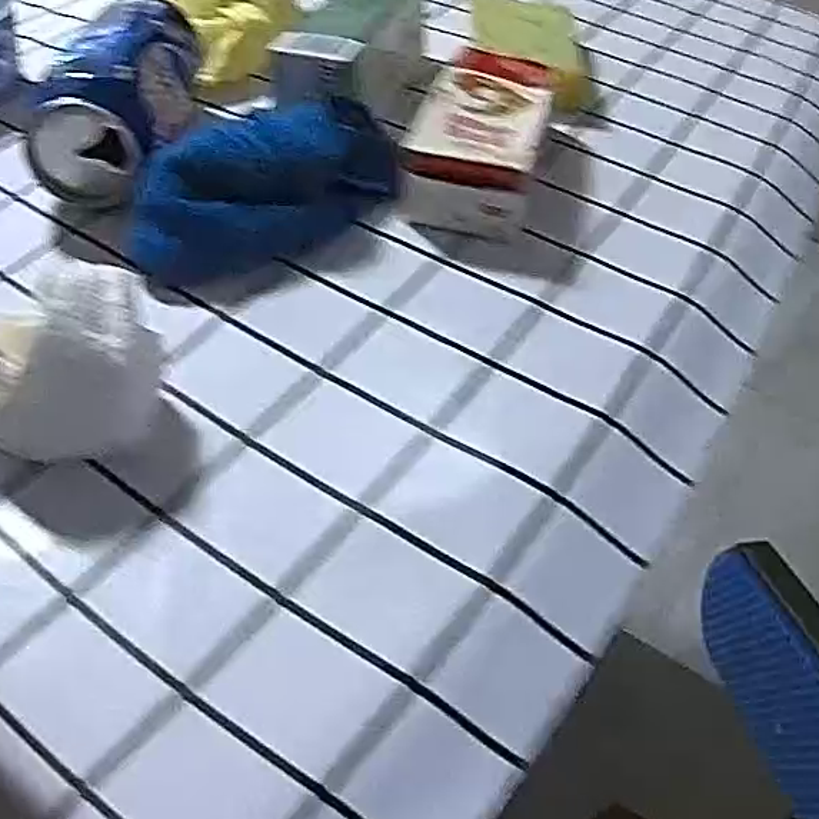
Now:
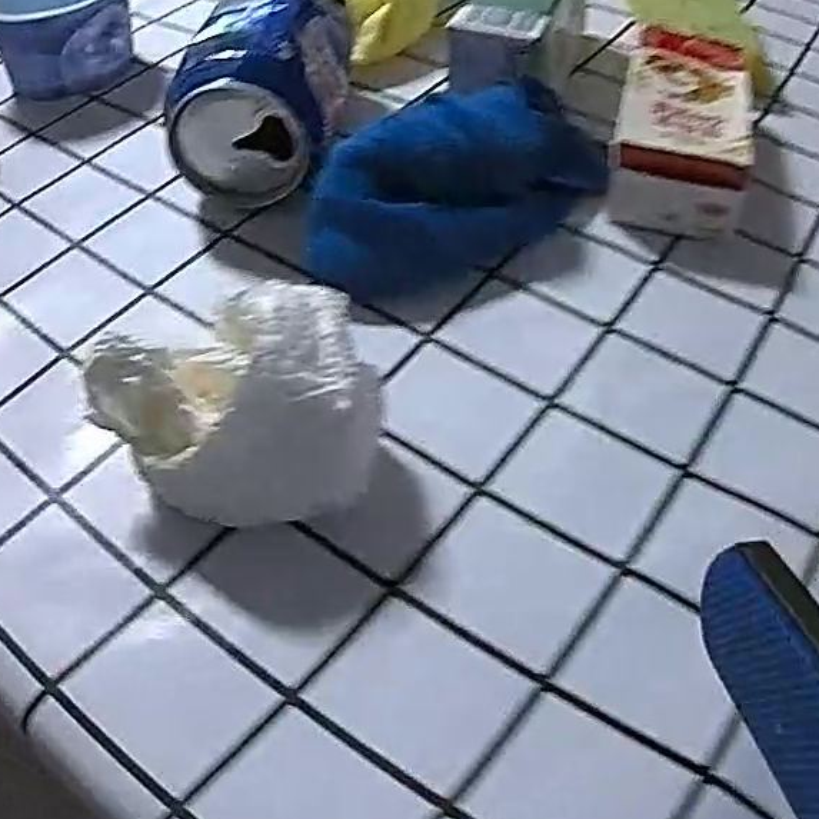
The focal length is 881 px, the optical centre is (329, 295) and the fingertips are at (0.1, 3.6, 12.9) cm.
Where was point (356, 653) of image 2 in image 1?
[124, 563]
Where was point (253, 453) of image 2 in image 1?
[48, 398]
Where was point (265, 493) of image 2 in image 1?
[59, 432]
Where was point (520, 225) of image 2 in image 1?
[315, 222]
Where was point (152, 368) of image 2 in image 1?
out of view
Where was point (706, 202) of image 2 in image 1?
[487, 203]
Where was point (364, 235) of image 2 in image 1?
[174, 229]
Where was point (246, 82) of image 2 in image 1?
[87, 99]
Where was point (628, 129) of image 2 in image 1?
[421, 139]
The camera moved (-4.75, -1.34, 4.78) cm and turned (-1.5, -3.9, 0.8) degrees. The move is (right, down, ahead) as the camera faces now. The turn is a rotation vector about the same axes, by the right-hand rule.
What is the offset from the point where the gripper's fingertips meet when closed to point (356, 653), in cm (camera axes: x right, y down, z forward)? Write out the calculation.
Same point in image 1: (124, 563)
Lens distortion: too large to triangulate
Estimated depth ≈ 19.8 cm
Right of the camera ≈ 0.7 cm
Down from the camera ≈ 8.6 cm
From the fingertips = (right, down, depth) - fingertips = (0.7, 8.6, 19.8) - (0.1, 3.6, 12.9) = (0.6, 5.0, 6.9) cm
Between the fingers? no
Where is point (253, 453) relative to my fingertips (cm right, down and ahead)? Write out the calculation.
Same point in image 1: (48, 398)
Lens distortion: too large to triangulate
Estimated depth ≈ 20.8 cm
Right of the camera = (x - centre x) · depth / focal length = (253 - 329) · 20.8 / 881 = -1.8 cm
Down from the camera = (y - centre y) · depth / focal length = (453 - 295) · 20.8 / 881 = 3.7 cm
From the fingertips = (right, down, depth) - fingertips = (-1.8, 3.7, 20.8) - (0.1, 3.6, 12.9) = (-1.9, 0.1, 7.9) cm
Between the fingers? no
